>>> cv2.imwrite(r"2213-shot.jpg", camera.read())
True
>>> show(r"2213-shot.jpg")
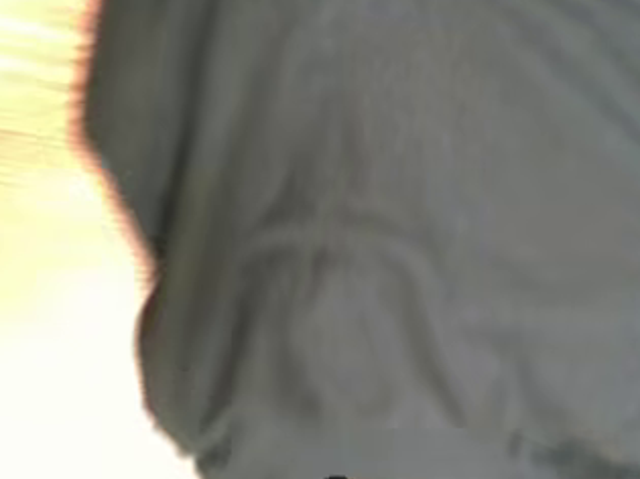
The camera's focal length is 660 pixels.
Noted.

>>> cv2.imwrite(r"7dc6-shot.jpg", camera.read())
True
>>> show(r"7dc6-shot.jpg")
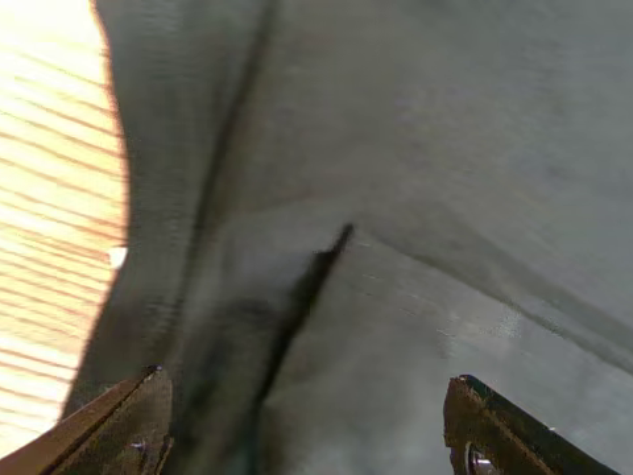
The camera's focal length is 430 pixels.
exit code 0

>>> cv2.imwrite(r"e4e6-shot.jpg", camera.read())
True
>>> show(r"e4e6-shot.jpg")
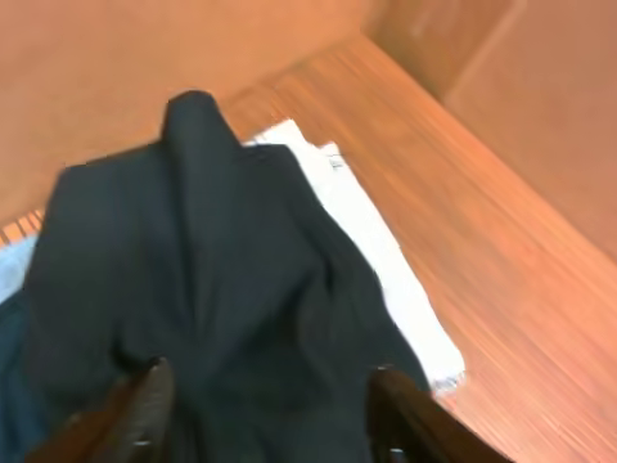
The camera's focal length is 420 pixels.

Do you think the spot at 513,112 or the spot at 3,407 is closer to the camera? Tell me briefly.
Should be the spot at 3,407.
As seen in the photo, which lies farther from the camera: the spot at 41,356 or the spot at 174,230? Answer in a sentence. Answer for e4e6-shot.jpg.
The spot at 174,230 is the farther one.
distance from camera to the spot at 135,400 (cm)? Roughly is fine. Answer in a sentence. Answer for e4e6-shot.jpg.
I'd estimate 7 centimeters.
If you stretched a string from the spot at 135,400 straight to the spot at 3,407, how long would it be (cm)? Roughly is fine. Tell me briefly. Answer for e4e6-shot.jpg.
About 19 centimeters.
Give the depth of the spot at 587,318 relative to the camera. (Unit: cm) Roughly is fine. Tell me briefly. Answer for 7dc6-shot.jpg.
18 centimeters or so.
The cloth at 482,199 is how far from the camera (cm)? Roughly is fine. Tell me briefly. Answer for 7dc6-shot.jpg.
Approximately 17 centimeters.
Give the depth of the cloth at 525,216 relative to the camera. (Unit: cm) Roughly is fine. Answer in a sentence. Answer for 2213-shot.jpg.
I'd say 28 centimeters.
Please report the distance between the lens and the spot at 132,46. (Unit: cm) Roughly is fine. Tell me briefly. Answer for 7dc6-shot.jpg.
Roughly 15 centimeters.
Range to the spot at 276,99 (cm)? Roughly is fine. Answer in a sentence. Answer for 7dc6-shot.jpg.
Its depth is about 16 centimeters.
